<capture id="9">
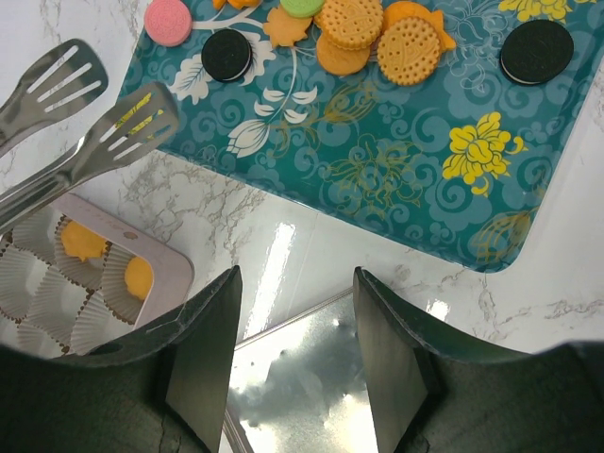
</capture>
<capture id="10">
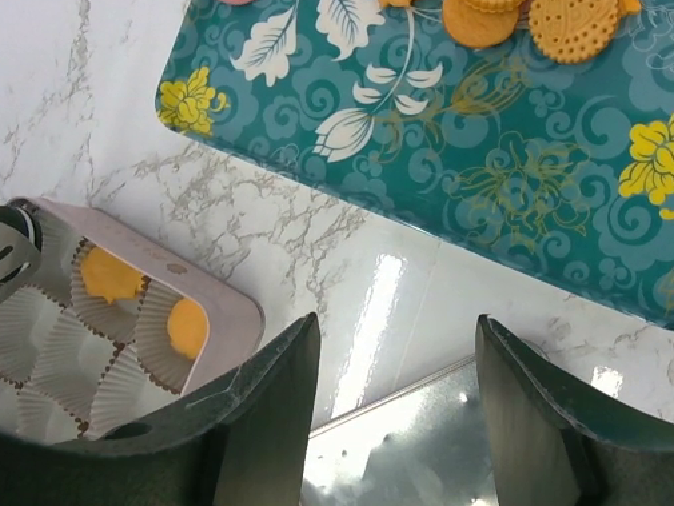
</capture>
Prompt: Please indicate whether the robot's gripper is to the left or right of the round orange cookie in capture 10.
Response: left

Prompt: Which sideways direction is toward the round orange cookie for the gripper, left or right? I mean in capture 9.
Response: right

